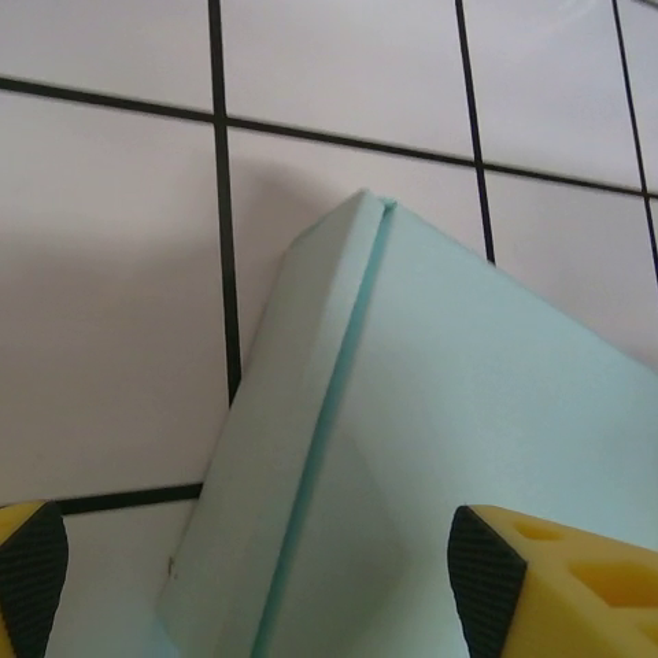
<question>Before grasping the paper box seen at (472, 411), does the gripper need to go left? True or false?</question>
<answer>False.</answer>
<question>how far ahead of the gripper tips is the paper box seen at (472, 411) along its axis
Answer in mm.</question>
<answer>31 mm.</answer>
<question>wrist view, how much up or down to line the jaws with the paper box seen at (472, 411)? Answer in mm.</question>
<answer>Up 3 mm.</answer>
